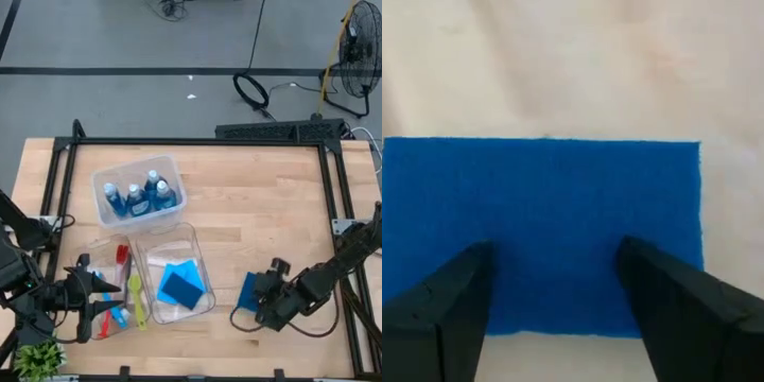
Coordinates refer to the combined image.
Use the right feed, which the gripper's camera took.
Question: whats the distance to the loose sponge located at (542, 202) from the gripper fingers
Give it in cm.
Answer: 1.8 cm

